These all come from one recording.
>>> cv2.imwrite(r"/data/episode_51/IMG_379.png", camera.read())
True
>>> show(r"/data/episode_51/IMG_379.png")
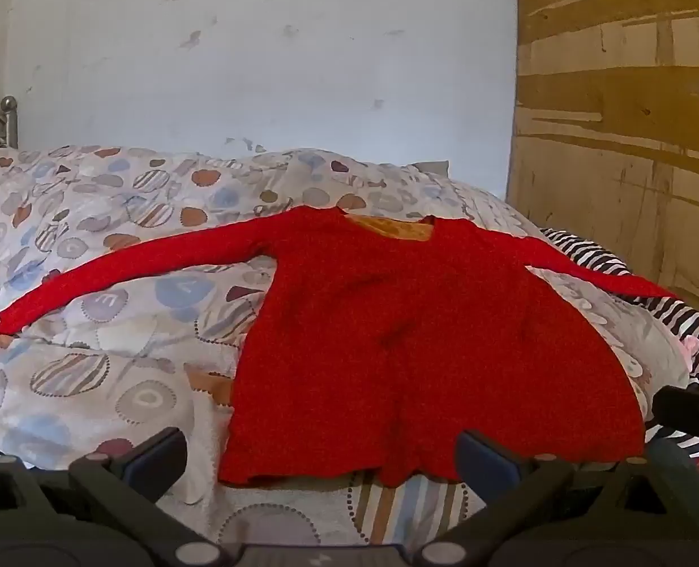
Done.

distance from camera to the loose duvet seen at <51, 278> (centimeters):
48.6
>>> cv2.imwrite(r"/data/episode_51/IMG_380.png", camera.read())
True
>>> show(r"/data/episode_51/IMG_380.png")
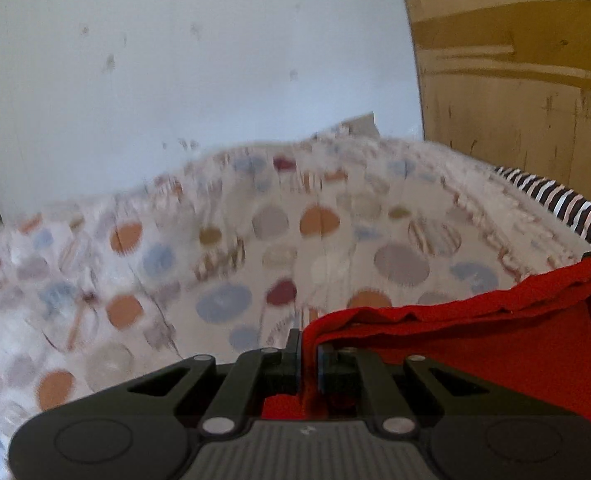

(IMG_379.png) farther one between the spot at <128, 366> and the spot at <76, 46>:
spot at <76, 46>
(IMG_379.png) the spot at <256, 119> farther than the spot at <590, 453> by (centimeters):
132.3
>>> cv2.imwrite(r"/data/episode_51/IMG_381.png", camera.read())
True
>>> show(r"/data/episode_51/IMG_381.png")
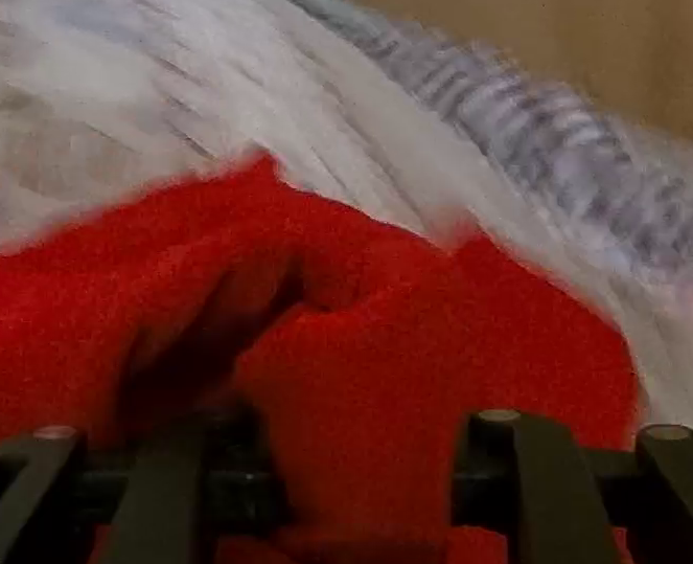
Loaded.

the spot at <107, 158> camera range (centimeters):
46.5
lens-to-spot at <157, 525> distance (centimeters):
7.7
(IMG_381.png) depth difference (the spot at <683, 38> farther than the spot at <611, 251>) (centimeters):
27.4
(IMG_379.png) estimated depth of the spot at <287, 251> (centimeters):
56.6
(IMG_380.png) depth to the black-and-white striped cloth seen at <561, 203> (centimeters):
46.4
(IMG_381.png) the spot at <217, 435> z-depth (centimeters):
10.3
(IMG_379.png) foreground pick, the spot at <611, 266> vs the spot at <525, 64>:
spot at <611, 266>
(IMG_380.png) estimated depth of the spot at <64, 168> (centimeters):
109.6
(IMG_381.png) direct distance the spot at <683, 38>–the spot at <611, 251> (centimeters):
41.9
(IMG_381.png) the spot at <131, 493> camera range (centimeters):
8.4
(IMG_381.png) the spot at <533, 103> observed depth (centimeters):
66.0
